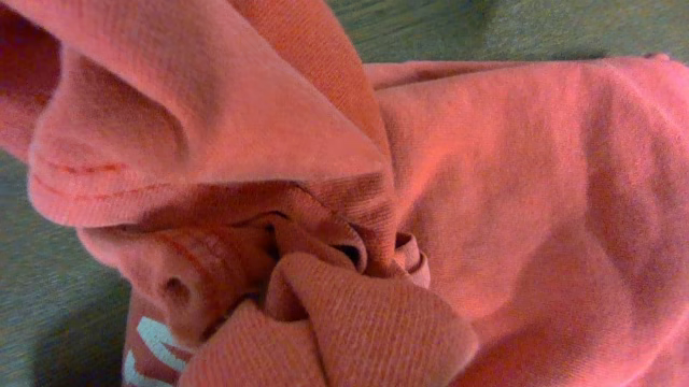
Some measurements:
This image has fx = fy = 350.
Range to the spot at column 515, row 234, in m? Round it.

0.13 m

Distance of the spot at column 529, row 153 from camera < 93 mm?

no

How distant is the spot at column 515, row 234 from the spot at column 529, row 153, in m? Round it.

0.03 m

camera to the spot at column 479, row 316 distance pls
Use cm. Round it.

12 cm

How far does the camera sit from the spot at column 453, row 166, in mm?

123 mm

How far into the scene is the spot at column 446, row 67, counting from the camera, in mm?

147 mm

